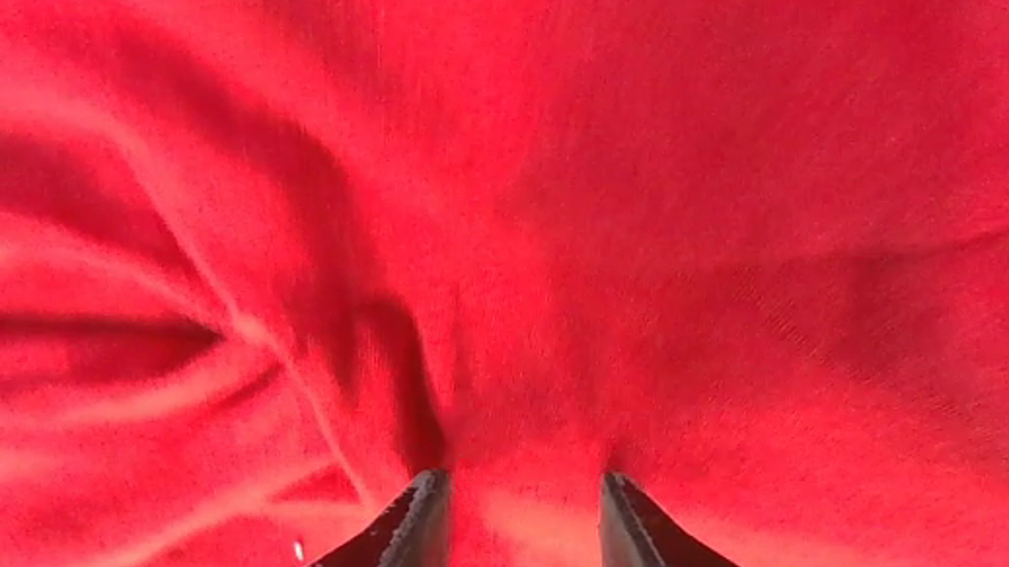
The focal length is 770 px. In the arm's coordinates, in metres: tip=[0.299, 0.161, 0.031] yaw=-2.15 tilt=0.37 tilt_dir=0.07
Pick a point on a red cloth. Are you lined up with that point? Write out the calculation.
Red cloth: pixel (745, 213)
Where the gripper would land: (528, 467)
Offset right in the picture: about 0.035 m
Offset up in the picture: about 0.054 m
Picture right, in the arm's axes = (cos(yaw), sin(yaw)) = (cos(-2.15), sin(-2.15)) = (-0.547, -0.837)
Picture up, in the arm's axes = (-sin(yaw), cos(yaw)) = (0.837, -0.547)
Move = offset right * picture right + offset up * picture up = 0.035 * (-0.547, -0.837) + 0.054 * (0.837, -0.547) = (0.026, -0.059) m
Target = tip + move = (0.299, 0.161) + (0.026, -0.059) = (0.325, 0.102) m
Length of the move = sqrt(0.026^2 + (-0.059)^2) = 0.064 m
Lined up (within 0.02 m)? 0.064 >= 0.02, so no
